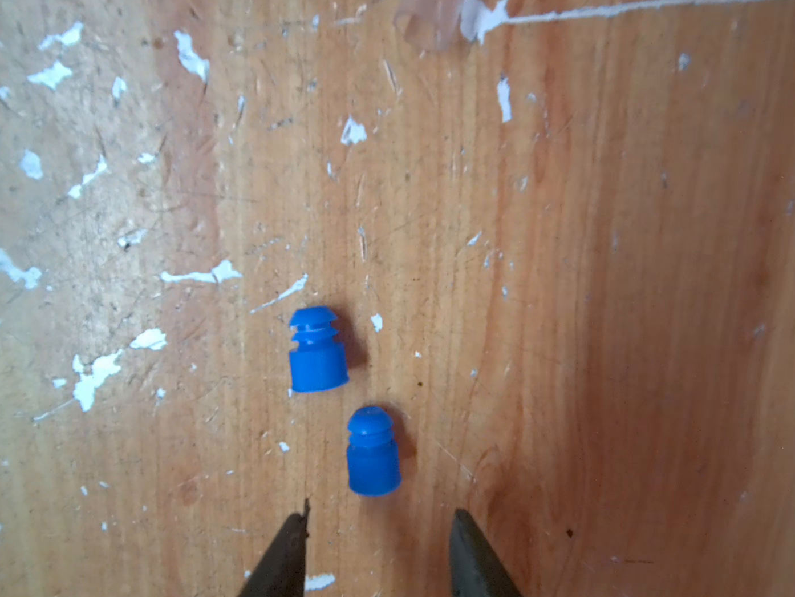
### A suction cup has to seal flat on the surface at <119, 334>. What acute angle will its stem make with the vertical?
0 deg

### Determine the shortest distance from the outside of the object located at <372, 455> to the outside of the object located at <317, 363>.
1.2 cm

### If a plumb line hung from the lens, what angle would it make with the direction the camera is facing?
12 deg

